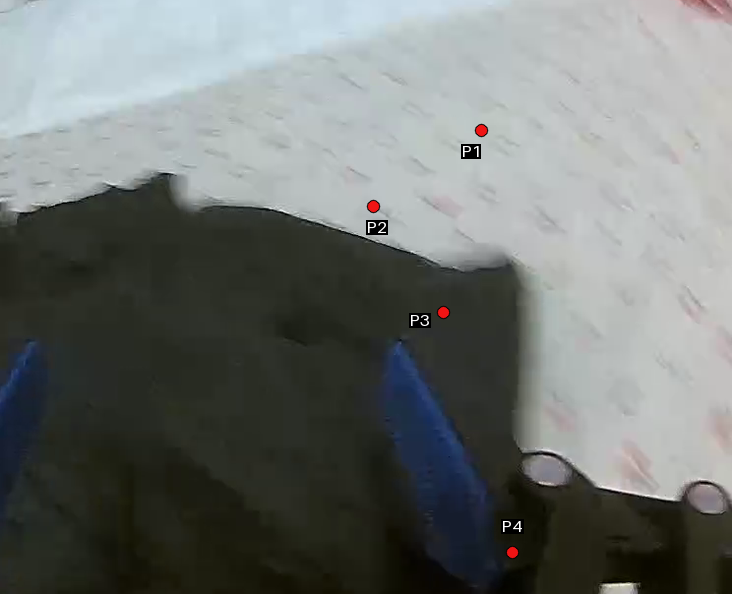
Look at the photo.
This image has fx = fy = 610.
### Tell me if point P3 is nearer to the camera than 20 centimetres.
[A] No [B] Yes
A

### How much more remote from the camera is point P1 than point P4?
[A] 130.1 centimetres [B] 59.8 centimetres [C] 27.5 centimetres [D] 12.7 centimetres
C

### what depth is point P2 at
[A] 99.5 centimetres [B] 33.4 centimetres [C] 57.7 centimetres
B

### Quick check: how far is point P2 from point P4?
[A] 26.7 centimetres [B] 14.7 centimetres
A

